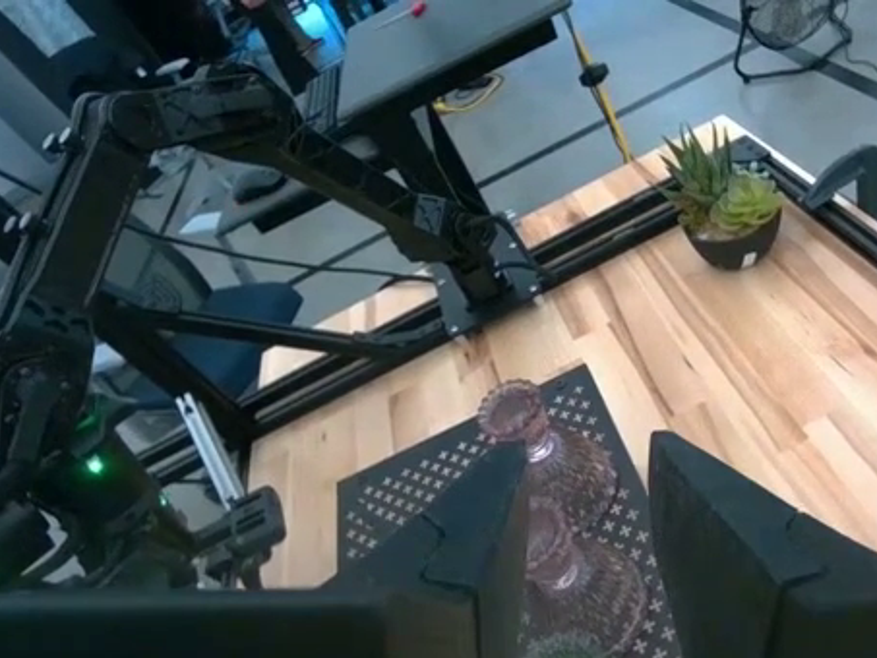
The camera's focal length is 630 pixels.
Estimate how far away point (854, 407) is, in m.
0.519
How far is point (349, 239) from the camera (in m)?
2.800
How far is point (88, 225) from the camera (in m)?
0.396
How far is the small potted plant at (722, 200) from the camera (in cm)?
65.7
